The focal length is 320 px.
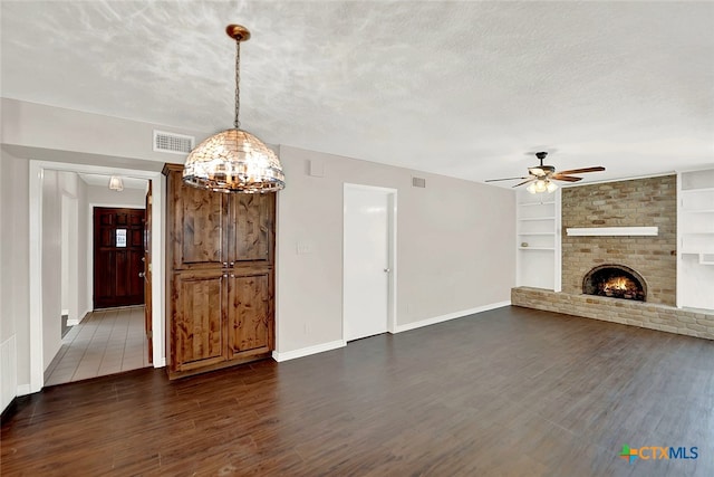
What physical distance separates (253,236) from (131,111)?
159 centimetres

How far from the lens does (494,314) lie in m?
6.11

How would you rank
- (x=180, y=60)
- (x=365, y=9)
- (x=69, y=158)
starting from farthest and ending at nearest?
(x=69, y=158), (x=180, y=60), (x=365, y=9)

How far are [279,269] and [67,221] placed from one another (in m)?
4.19

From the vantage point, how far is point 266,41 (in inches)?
71.9

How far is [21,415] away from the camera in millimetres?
2605

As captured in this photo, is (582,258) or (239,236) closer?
(239,236)

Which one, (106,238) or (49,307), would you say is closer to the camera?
(49,307)

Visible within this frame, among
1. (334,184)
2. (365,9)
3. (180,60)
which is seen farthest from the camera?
(334,184)

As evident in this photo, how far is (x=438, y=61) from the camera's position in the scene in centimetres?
205

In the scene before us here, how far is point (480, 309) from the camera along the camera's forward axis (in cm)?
630

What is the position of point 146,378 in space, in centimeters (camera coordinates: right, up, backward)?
(-217, -144, -334)

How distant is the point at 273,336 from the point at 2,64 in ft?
10.3

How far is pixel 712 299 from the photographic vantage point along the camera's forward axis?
488 cm

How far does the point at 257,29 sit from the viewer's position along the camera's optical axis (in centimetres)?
172

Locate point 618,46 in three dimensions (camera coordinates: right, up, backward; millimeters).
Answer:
(1502, 1102, -1859)

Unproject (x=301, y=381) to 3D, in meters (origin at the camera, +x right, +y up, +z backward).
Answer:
(-0.56, -1.44, -3.27)

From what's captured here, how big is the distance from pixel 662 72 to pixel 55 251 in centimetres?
581

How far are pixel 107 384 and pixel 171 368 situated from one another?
603 millimetres

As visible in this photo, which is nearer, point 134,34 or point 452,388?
point 134,34

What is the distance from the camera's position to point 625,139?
3529mm

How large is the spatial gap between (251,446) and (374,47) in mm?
2719

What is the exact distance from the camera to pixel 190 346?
3.31m
